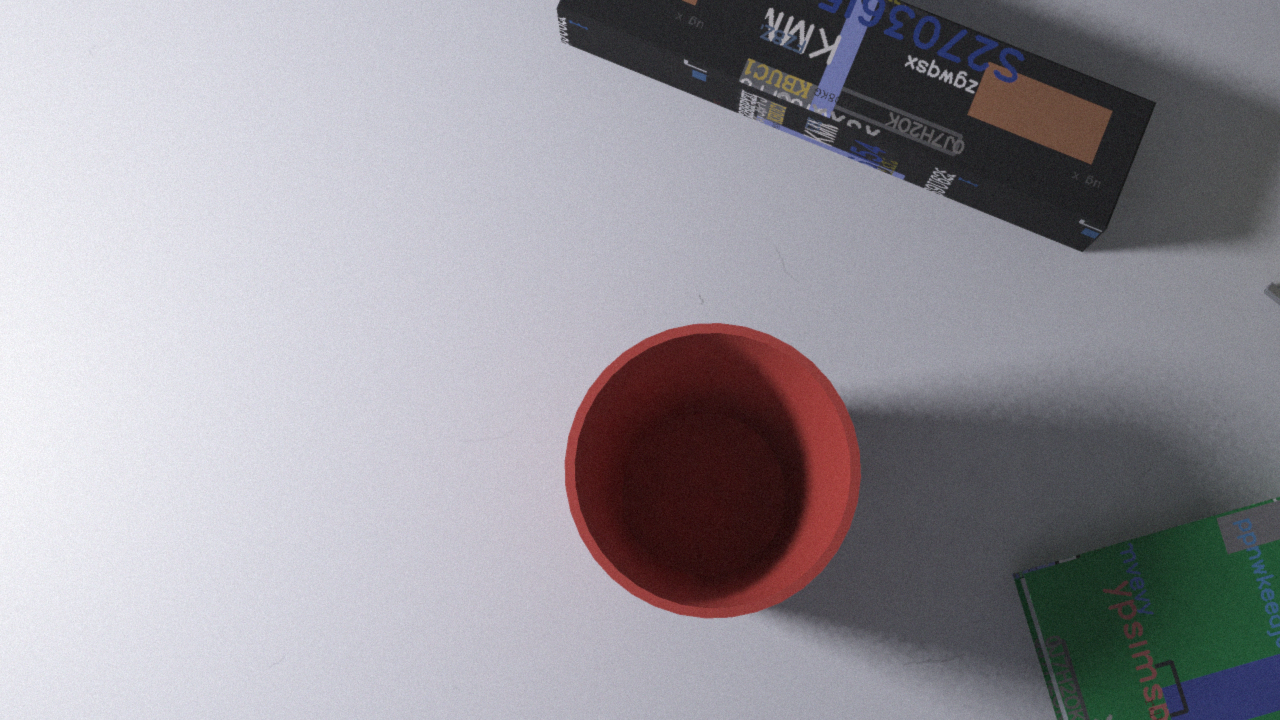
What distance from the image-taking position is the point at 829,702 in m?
0.726

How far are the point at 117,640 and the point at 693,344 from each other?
229 millimetres

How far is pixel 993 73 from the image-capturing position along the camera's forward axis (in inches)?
28.08

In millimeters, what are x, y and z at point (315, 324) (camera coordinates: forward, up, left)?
(744, 12, 112)

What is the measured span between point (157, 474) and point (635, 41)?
219 mm

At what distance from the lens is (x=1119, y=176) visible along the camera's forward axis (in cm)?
70.8

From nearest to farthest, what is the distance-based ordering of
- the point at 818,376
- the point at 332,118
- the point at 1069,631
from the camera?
the point at 818,376 < the point at 1069,631 < the point at 332,118

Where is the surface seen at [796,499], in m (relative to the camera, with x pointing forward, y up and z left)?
(0.712, -0.046, -0.052)

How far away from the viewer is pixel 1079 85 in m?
0.713

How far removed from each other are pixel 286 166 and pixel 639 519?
0.174 m

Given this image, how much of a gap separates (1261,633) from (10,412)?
1.397 feet

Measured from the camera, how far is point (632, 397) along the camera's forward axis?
67.9 centimetres

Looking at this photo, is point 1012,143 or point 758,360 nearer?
point 758,360

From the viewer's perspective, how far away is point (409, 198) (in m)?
0.750

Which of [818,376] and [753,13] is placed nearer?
[818,376]

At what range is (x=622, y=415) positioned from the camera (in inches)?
26.98

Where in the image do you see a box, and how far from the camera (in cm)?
[893,97], 71.2 cm

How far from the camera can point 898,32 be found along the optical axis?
715 mm
